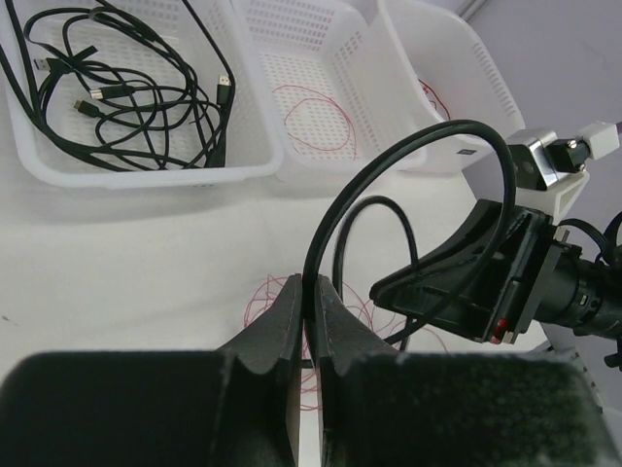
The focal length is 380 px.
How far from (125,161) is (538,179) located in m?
0.443

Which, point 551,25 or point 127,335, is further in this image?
point 551,25

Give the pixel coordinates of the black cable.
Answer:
(410, 143)

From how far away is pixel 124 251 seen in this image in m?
0.447

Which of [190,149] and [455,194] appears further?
[455,194]

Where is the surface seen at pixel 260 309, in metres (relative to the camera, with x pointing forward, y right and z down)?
(0.491, -0.054, 0.086)

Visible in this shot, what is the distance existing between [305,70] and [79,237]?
1.655ft

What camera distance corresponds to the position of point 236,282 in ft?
1.614

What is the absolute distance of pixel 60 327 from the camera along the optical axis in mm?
389

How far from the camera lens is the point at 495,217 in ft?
0.903

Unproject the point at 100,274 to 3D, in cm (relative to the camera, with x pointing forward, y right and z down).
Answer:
(42.5, -22.4, 3.5)

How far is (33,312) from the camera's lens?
0.384 metres

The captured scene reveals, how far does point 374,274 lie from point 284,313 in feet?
1.674

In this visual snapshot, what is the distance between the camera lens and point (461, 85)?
0.837 metres

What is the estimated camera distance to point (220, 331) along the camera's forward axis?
1.504 feet

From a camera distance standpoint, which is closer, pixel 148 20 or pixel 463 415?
pixel 463 415

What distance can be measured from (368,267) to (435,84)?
1.795ft

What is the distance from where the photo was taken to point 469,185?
873 mm
